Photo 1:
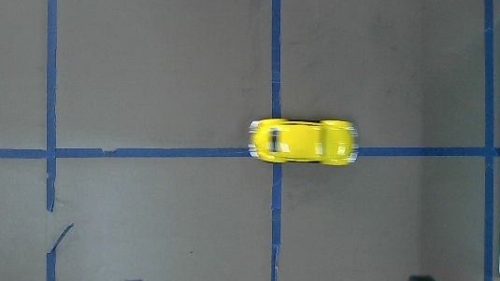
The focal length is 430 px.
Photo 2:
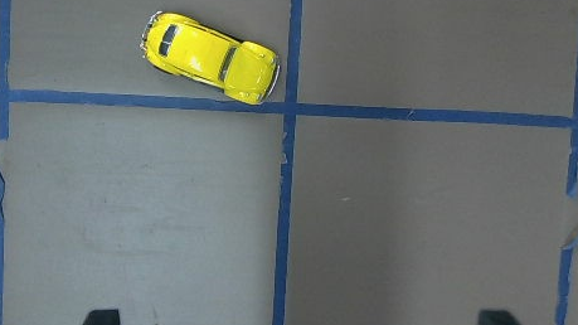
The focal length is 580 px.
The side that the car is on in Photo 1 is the right.
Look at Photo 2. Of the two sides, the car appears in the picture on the left.
